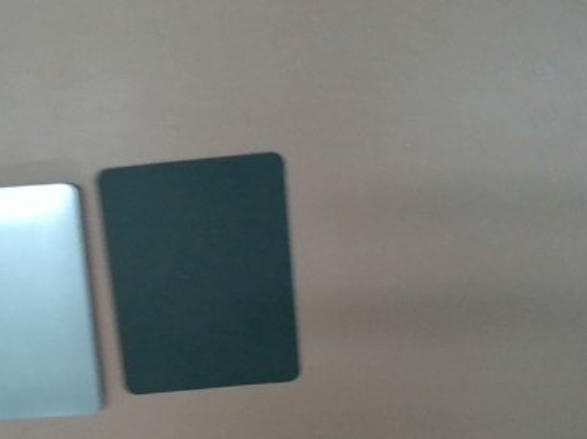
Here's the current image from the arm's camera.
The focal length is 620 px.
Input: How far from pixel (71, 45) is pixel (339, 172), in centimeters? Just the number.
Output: 25.0
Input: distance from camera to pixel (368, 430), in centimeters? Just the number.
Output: 58.2
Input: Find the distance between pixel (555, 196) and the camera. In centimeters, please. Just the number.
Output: 57.7
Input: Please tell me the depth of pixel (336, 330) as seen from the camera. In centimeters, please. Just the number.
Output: 56.9
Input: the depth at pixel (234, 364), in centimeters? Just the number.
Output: 56.2
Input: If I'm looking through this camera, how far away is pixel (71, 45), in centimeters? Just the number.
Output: 51.9
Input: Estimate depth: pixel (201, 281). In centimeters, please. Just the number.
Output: 55.0
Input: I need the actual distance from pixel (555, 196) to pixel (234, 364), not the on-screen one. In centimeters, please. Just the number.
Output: 32.2
